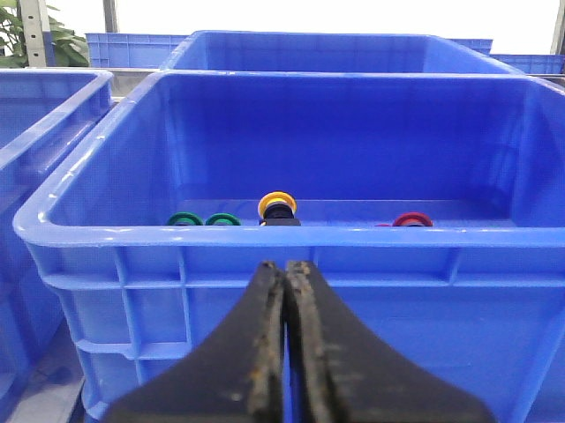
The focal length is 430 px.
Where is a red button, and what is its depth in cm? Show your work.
Location: (412, 220)
Opposite edges: (396, 218), (430, 219)
Apparent size = √((430 − 396)² + (219 − 218)²) = 34 px
Actual size ≈ 3.2 cm
Depth = focal length × actual size ÷ apparent size = 430 × 3.2 ÷ 34 = 40.5 cm
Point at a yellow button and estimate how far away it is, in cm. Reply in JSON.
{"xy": [278, 204], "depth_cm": 42.4}
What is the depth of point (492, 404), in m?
0.273
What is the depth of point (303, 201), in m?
0.544
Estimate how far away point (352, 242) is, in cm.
20.0
